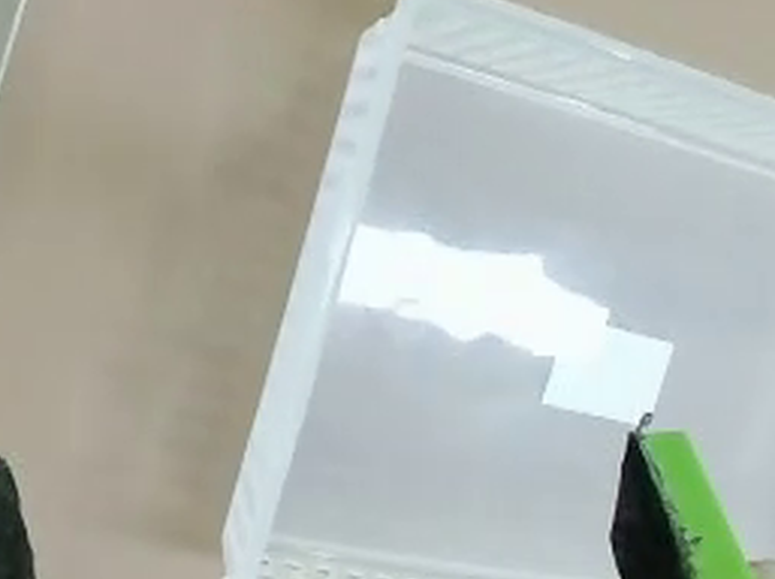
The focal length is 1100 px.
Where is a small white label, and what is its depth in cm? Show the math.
Position in the image: (616, 381)
Edge pixels: (596, 415), (619, 331)
Span in pixels = √((619 − 596)² + (415 − 331)²) = 87 px
Actual span ≈ 3.4 cm
Depth = focal length × actual span ÷ span in pixels = 1100 × 3.4 ÷ 87 = 43.0 cm
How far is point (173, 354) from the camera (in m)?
0.37
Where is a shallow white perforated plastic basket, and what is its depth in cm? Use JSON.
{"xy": [556, 215], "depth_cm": 39.9}
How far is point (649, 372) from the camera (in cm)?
41.3
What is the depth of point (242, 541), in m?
0.32
